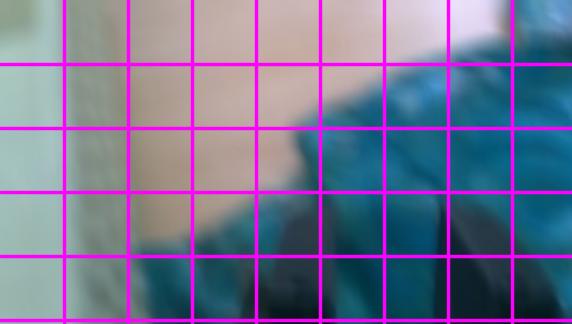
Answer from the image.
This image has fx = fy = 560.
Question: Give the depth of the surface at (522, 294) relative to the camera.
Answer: Around 7.1 centimeters.

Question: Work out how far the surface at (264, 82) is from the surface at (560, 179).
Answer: ~13.0 centimeters

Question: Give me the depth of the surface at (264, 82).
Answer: Roughly 25.1 centimeters.

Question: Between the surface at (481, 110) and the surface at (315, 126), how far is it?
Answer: It's about 6.5 centimeters.

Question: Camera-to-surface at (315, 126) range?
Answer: Looks like 22.7 centimeters.

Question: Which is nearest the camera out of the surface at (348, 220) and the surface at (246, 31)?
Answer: It's the surface at (348, 220).

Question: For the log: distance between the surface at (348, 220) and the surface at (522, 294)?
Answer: About 12.2 centimeters.

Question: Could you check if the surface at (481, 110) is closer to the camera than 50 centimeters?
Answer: Yes

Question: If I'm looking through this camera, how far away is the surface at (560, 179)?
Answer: 18.4 centimeters.

